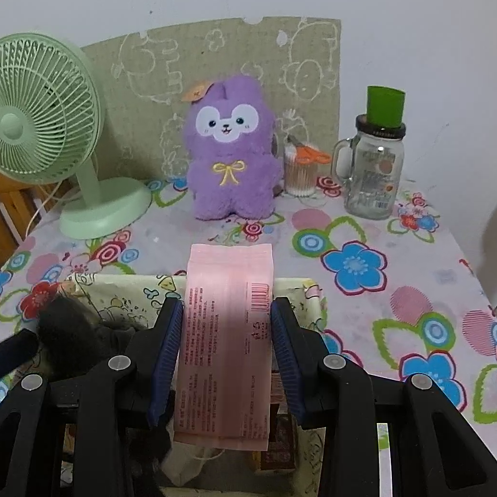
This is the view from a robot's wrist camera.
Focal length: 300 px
Would you mind estimating how wide the purple plush is, in meters? 0.118 m.
How far into the scene is the pink packet, counting from the camera, in meters? 0.110 m.
Could you estimate how far the green cap is from the camera, in meters? 0.305 m.
